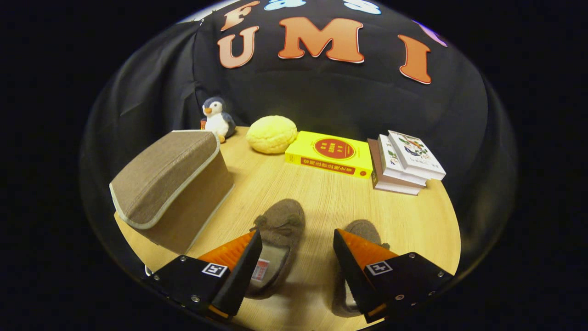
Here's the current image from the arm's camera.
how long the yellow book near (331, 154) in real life Around 10.6 inches, longest side.
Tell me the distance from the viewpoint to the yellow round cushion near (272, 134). About 18.0 inches.
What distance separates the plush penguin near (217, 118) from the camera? About 20.5 inches.
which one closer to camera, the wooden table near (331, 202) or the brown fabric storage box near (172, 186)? The brown fabric storage box is in front.
